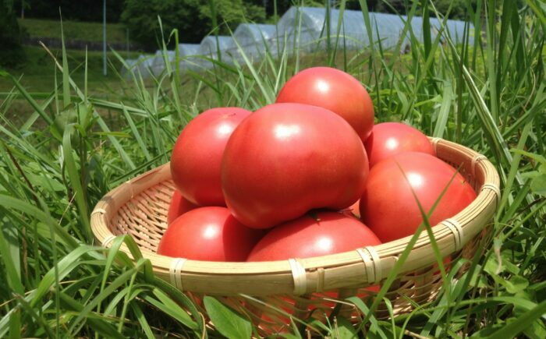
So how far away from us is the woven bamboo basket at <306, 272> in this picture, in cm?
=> 46.0 cm
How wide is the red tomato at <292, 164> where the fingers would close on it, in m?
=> 0.096 m
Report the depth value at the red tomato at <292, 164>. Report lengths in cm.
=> 52.2 cm
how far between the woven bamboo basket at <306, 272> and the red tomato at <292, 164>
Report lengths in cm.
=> 8.8 cm
